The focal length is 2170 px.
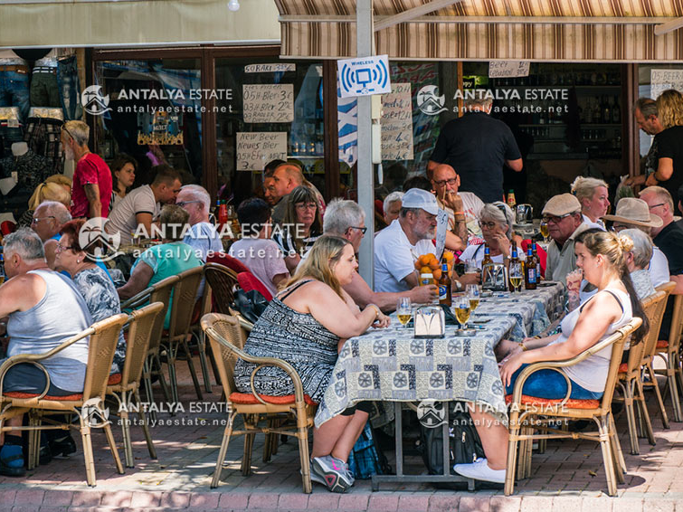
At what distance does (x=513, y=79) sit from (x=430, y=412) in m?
12.8

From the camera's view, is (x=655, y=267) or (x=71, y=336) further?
(x=655, y=267)

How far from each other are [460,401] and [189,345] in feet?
21.9

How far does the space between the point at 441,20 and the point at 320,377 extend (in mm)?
7113

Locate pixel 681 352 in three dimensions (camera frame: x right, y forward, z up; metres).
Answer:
(2.33, 14.90, -0.66)

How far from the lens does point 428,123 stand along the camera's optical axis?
21.9m

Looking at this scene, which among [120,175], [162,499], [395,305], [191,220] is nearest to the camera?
[162,499]

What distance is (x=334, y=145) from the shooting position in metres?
21.6

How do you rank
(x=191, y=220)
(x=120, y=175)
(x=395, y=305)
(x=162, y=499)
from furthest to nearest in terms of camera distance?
(x=120, y=175)
(x=191, y=220)
(x=395, y=305)
(x=162, y=499)

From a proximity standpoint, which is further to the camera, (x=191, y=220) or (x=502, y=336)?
(x=191, y=220)

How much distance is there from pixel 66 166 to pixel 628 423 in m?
11.4

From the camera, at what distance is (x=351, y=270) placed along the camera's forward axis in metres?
11.1

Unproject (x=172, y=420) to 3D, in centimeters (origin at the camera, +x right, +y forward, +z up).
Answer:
(-112, 1437, -109)

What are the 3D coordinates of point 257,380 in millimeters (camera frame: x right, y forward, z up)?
(-417, 10755, -616)

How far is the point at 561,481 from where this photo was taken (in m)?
10.8

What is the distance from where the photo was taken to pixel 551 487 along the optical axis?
10559 millimetres

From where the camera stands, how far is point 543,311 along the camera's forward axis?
13.1 m

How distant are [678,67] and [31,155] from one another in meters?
6.72

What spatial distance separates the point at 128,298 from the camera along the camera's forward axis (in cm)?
1482

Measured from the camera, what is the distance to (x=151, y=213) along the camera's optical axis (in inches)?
807

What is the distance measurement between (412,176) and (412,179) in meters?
2.74

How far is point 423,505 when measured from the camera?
10.1 meters
